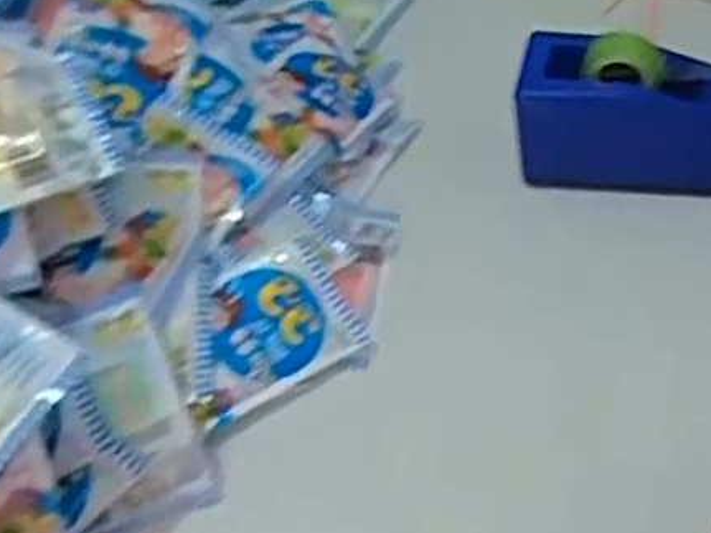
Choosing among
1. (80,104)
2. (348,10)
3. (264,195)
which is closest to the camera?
(80,104)

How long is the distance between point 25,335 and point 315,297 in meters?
0.14

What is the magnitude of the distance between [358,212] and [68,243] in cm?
14.9

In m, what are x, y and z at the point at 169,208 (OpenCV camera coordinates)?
(-0.085, -0.028, 0.556)

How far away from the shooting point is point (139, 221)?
551 mm

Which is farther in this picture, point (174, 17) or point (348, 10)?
point (348, 10)

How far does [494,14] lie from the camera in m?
0.76

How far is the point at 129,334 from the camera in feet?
1.71

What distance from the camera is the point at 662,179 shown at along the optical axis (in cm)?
56.9

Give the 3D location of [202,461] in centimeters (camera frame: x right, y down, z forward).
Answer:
(-6.4, 8.6, 51.0)

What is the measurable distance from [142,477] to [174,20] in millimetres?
239

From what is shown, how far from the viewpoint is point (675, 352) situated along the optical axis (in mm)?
528

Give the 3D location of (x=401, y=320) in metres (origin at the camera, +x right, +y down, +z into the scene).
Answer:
(0.025, 0.028, 0.556)

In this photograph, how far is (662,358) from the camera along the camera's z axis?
0.53m

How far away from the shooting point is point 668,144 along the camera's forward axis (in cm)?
54.8

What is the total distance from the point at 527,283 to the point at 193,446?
176mm

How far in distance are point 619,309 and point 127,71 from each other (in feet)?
0.90

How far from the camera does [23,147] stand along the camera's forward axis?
0.50 meters

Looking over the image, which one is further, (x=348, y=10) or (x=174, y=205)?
(x=348, y=10)

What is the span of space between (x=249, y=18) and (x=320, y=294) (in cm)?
23.8

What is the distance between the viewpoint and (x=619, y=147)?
22.00 inches

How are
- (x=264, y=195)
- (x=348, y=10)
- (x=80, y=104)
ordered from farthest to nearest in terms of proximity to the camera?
(x=348, y=10), (x=264, y=195), (x=80, y=104)
